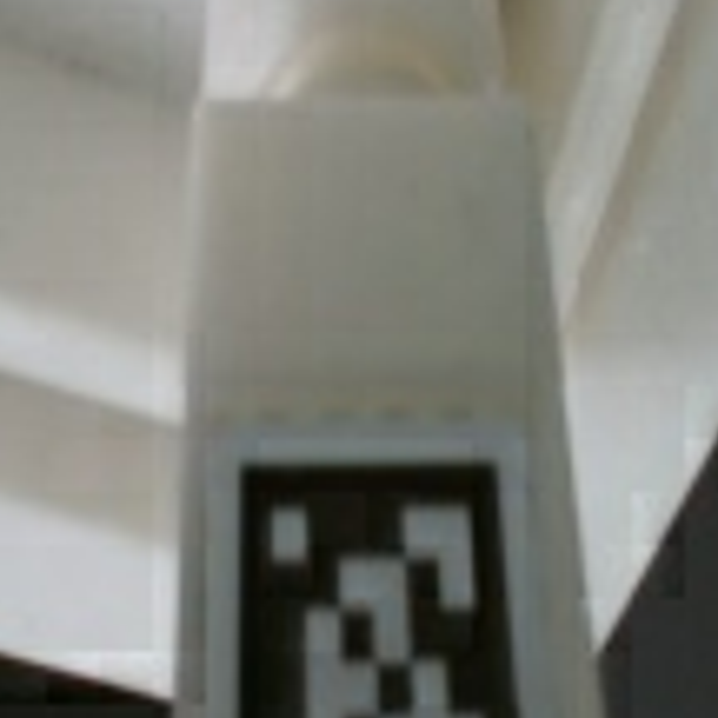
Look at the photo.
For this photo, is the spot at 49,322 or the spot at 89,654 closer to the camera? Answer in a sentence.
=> The spot at 49,322 is closer.
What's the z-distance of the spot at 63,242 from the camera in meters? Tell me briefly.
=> Somewhere near 0.127 m.
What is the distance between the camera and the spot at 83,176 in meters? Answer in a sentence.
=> I'd say 0.132 m.
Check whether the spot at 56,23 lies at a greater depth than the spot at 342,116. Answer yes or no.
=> yes
